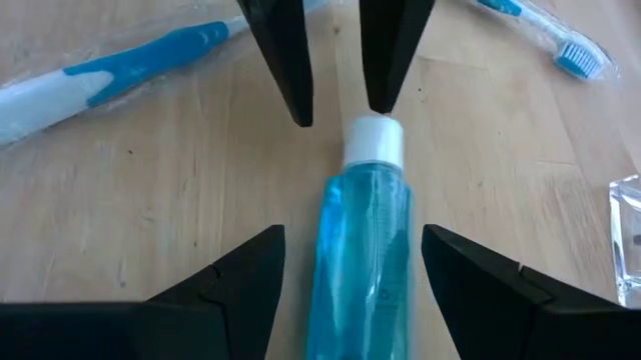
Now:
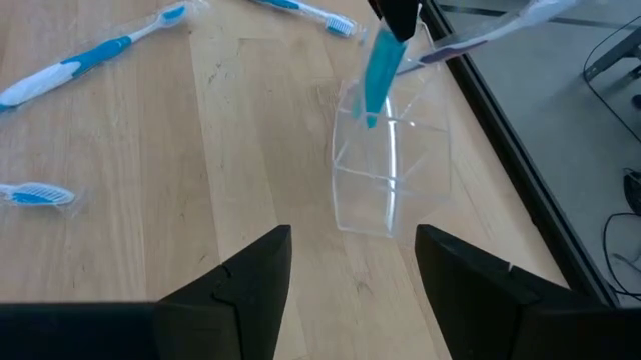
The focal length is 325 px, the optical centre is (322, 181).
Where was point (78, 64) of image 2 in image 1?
[107, 77]
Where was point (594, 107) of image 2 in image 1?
out of view
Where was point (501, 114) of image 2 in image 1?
out of view
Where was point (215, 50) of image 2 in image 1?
hidden
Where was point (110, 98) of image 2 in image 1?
[166, 169]
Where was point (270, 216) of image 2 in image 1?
out of view
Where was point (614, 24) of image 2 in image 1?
out of view
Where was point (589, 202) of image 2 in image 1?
out of view
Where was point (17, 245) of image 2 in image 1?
out of view
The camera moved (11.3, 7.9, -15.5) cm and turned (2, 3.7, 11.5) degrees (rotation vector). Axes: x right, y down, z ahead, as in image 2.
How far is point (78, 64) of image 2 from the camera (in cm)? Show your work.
In image 1: (107, 77)
Lens distortion: small
With the camera's turn undone = (107, 77) rotated by (-2, -3.7, -11.5) degrees = (61, 133)
Disparity in y = 133 - 64 = 69 px
Pixels from centre = 133 - 181 = -48 px
Depth = (focal length * move down - pixels from centre * move ahead) / disparity = (325 * 7.9 - (-48) * (-15.5)) / 69 = (2567.5 - 744) / 69 = 1823.5 / 69 = 26.4 cm
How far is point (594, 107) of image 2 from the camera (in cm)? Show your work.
In image 1: out of view, so can't triangulate
Depth ~ 203.2 cm
